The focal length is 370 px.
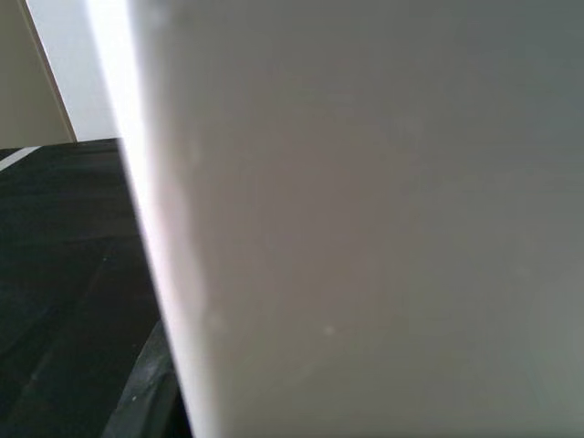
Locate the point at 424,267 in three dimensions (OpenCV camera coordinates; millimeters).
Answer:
(23, 10, 66)

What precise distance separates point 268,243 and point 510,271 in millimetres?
43

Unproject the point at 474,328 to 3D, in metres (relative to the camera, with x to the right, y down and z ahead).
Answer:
(0.034, 0.022, 0.069)

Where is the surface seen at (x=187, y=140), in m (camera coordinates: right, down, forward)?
(-0.018, -0.012, 0.063)

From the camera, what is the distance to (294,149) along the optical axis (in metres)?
0.061

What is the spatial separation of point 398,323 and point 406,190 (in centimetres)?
2.6

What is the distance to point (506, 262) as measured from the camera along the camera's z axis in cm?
6.3

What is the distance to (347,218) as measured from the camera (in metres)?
0.064

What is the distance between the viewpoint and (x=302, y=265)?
0.068 m

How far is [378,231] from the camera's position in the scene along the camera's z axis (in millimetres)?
64

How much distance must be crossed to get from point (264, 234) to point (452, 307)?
0.037 m

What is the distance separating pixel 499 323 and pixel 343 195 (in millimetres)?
38

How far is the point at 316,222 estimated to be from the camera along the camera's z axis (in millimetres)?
65

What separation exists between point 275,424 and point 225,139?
62 mm

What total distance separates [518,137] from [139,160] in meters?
0.065

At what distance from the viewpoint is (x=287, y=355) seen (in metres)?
0.074

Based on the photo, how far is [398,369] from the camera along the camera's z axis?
0.243 feet

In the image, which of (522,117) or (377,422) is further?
(377,422)

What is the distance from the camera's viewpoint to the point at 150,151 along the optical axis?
0.066m
